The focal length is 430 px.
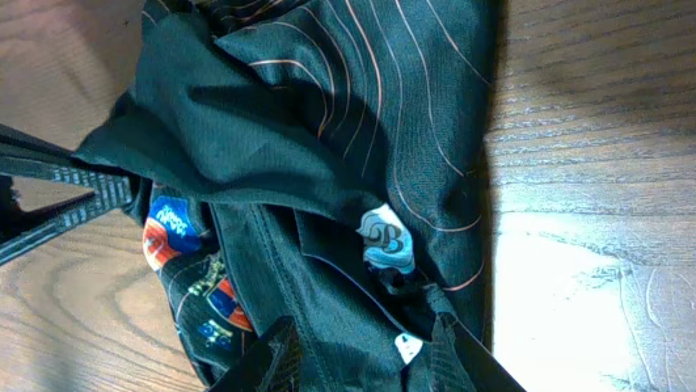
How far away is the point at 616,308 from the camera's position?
15.6 centimetres

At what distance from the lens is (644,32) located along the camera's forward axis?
13.6 centimetres

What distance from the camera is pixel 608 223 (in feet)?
0.50

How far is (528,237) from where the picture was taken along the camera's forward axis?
0.555 feet

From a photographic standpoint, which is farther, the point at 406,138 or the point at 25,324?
the point at 25,324

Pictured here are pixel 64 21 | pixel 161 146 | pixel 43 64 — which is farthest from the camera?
pixel 43 64

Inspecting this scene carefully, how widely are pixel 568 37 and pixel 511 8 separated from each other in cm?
2.4

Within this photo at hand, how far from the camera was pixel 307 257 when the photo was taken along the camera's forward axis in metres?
0.18

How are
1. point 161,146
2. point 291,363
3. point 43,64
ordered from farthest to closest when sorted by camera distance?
point 43,64 → point 161,146 → point 291,363

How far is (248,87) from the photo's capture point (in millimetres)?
194

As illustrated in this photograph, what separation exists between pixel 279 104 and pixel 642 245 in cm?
15.6

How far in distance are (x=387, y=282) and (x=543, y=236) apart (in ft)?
0.21

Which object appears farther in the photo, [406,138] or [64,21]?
[64,21]

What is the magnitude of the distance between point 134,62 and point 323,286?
0.21 metres

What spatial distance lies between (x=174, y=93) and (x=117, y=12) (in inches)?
5.31

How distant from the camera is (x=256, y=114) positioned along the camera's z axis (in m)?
0.19

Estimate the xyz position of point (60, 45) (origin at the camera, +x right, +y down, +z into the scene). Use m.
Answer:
(-0.221, -0.116, 0.332)

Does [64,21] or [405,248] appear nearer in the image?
[405,248]

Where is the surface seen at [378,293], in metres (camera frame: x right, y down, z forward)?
(0.013, 0.040, 0.174)

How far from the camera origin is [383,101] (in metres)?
0.18

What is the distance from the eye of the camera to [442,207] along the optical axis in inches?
6.49

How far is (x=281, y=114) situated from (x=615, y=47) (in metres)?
0.13

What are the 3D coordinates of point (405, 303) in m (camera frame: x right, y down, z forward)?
(0.024, 0.045, 0.178)
